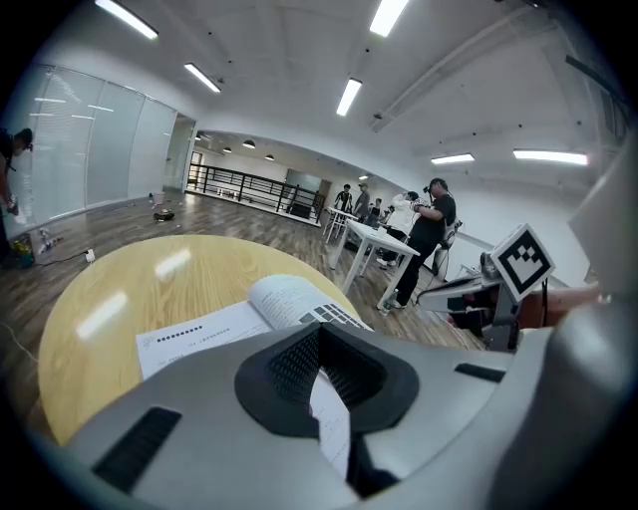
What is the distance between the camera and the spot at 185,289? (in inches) That's 8.4 inches.
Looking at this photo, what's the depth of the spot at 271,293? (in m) Estimated at 0.229 meters.
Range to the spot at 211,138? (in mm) Its depth is about 4069 millimeters.
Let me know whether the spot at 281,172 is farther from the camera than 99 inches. Yes.
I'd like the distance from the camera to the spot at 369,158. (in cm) I'd say 406.0 centimeters.
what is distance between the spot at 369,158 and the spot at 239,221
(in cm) Estimated: 405.0 centimeters.
